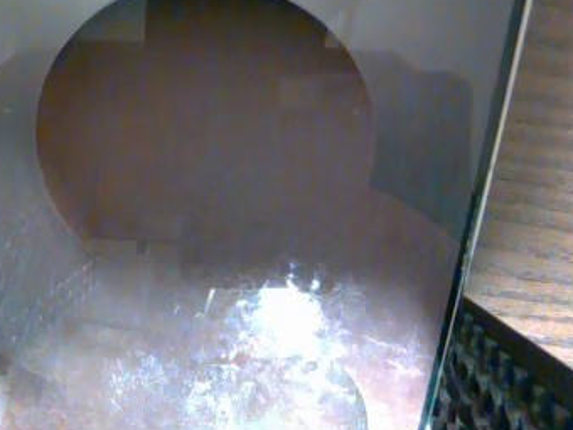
If the end effector wanted to touch the phone at pixel x=213, y=10, how should it shift along each of its own axes (mm)? A rough figure will do. right 2 mm, up 55 mm, forward 2 mm
